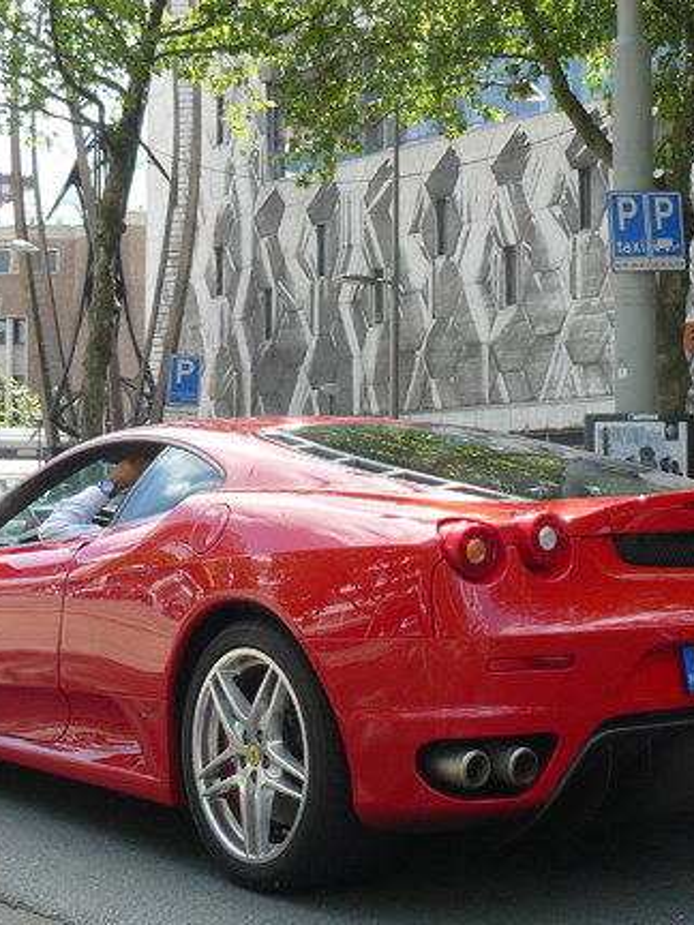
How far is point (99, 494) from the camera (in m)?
5.734
